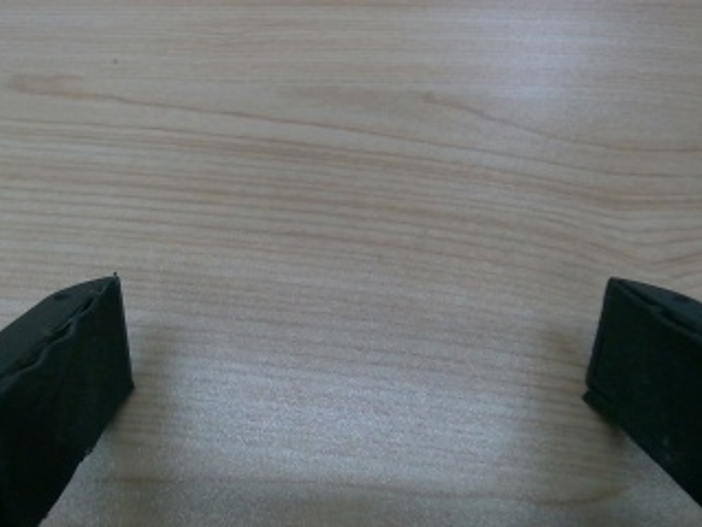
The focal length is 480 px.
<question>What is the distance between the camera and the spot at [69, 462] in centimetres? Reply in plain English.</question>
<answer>Roughly 6.6 cm.</answer>
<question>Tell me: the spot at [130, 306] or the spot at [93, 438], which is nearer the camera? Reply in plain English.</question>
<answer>Closer: the spot at [93, 438]</answer>
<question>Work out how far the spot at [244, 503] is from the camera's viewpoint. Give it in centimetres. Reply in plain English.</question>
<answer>Depth: 8.5 cm.</answer>
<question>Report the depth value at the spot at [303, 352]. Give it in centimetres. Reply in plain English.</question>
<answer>Looks like 9.8 cm.</answer>
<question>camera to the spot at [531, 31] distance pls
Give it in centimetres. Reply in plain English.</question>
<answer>14.7 cm from the camera.</answer>
